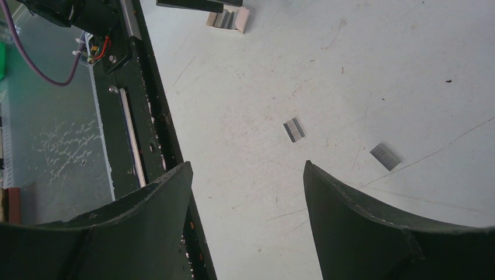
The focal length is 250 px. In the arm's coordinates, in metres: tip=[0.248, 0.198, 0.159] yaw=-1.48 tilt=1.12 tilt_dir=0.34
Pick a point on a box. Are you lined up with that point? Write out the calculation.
Box: pixel (240, 20)
Where the gripper would land, going straight down: (308, 175)
Offset right in the picture ≈ -0.078 m
Offset up in the picture ≈ 0.205 m
Picture right, in the arm's axes = (cos(yaw), sin(yaw)) = (cos(-1.48), sin(-1.48)) = (0.091, -0.996)
Picture up, in the arm's axes = (-sin(yaw), cos(yaw)) = (0.996, 0.091)
Move = offset right * picture right + offset up * picture up = -0.078 * (0.091, -0.996) + 0.205 * (0.996, 0.091) = (0.197, 0.096) m
Target = tip + move = (0.248, 0.198) + (0.197, 0.096) = (0.445, 0.294) m
Distance to move = sqrt(0.197^2 + 0.096^2) = 0.219 m
Lined up (within 0.02 m)? 0.219 >= 0.02, so no
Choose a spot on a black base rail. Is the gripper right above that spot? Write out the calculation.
Black base rail: pixel (149, 105)
Where the gripper would land, going straight down: (308, 175)
Offset right in the picture ≈ -0.258 m
Offset up in the picture ≈ 0.118 m
Picture right, in the arm's axes = (cos(yaw), sin(yaw)) = (cos(-1.48), sin(-1.48)) = (0.091, -0.996)
Picture up, in the arm's axes = (-sin(yaw), cos(yaw)) = (0.996, 0.091)
Move = offset right * picture right + offset up * picture up = -0.258 * (0.091, -0.996) + 0.118 * (0.996, 0.091) = (0.094, 0.268) m
Target = tip + move = (0.248, 0.198) + (0.094, 0.268) = (0.342, 0.466) m
Distance to move = sqrt(0.094^2 + 0.268^2) = 0.284 m
Lined up (within 0.02 m)? 0.284 >= 0.02, so no
